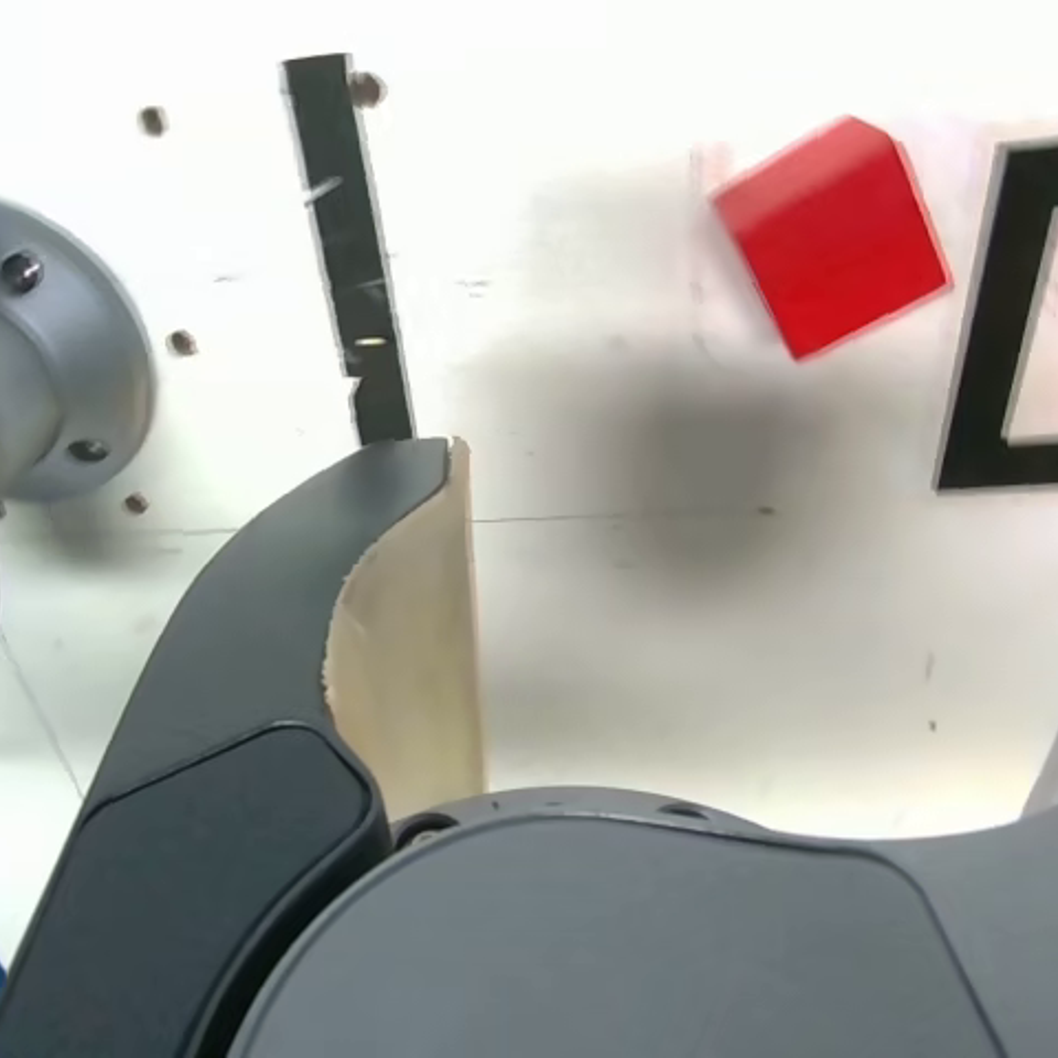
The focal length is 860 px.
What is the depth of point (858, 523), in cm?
29.2
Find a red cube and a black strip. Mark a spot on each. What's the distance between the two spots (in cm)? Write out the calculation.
Red cube: at (829, 225), depth ≈ 20.5 cm
Black strip: at (325, 120), depth ≈ 24.1 cm
Difference across the image ≈ 13.3 cm
Depth difference = 24.1 − 20.5 = 3.6 cm
Total distance = √(difference across the image² + depth difference²) = √(13.3² + 3.6²) = 13.8 cm
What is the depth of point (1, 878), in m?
0.465
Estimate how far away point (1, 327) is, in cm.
25.5
